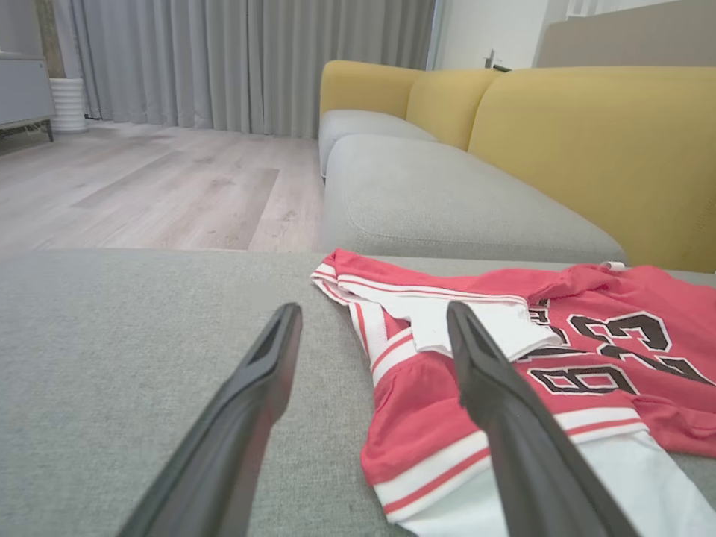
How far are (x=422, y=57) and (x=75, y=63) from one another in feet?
9.42

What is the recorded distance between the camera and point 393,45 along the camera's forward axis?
126.92 inches

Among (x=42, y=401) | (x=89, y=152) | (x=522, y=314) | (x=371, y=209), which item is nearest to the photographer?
(x=42, y=401)

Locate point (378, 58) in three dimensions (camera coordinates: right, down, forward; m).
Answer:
(0.184, -1.841, 3.251)

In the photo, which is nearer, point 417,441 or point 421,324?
point 417,441

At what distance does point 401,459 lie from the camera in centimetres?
16.9

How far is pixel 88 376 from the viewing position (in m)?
0.22

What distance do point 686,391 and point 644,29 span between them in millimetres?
1382

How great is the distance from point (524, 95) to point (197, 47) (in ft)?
9.55

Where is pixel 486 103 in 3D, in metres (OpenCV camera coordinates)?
(0.519, -0.665, 1.470)

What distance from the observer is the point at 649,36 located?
1.07 metres

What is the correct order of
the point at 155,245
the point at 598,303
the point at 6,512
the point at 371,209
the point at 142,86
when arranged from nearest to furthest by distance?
the point at 6,512 → the point at 598,303 → the point at 371,209 → the point at 155,245 → the point at 142,86

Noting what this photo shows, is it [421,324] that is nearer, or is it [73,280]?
[421,324]

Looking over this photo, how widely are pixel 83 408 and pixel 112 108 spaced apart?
3837 mm

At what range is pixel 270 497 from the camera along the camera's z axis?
162 millimetres

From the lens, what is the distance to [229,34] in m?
3.05

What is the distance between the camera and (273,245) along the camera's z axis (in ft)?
4.26

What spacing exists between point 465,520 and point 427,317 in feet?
0.38

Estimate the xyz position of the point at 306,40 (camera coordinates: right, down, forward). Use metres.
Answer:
(-0.426, -1.920, 3.142)

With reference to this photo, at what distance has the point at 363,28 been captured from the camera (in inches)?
124.04

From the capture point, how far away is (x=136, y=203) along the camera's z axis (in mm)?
1516

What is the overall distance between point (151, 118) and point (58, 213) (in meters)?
2.31

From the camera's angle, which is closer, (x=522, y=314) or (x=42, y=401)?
(x=42, y=401)
